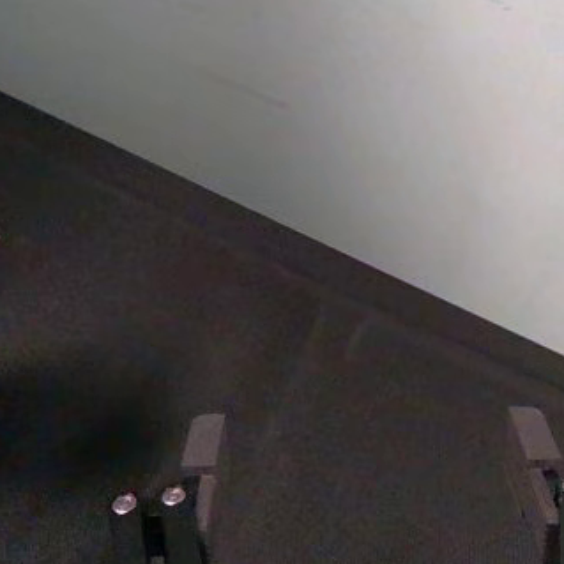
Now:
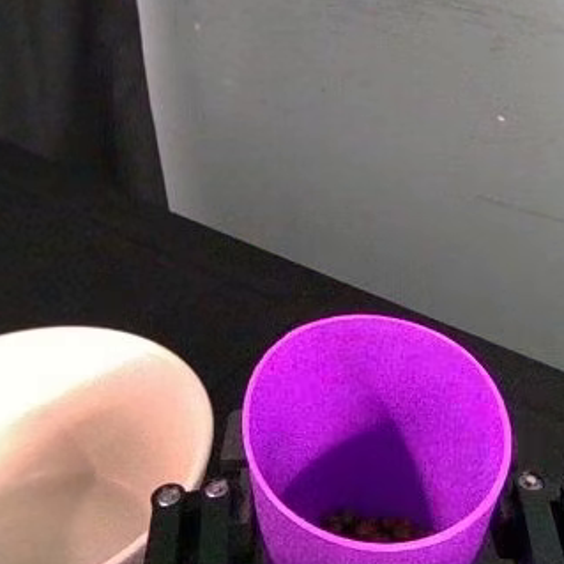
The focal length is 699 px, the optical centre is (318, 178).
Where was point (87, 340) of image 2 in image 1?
out of view
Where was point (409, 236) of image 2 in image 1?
[115, 99]
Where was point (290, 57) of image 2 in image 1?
out of view
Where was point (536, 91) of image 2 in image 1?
out of view
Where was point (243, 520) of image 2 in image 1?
on the gripper
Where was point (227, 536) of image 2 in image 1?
on the gripper
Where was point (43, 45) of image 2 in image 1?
out of view
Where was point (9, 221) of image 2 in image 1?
out of view
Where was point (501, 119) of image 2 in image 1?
out of view
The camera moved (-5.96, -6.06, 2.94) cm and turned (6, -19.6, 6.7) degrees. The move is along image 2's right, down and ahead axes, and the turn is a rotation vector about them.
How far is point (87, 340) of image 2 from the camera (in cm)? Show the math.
Match in image 1: out of view, so can't triangulate
Estimated depth ~ 30.3 cm
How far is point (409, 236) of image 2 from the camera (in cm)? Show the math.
Match in image 1: (115, 99)
Lens distortion: small
With the camera's turn undone = (115, 99) rotated by (-6, 19.6, -6.7) degrees = (356, 184)
Shift in x = 356 - 409 = -53 px
Pixels from centre = 356 - 318 = 38 px
Depth = (focal length * move right - pixels from centre * move ahead) / shift = (699 * (-5.96) - 38 * 2.94) / (-53) = (-4166.04 - 111.72) / (-53) = -4277.76 / (-53) = 80.7 cm
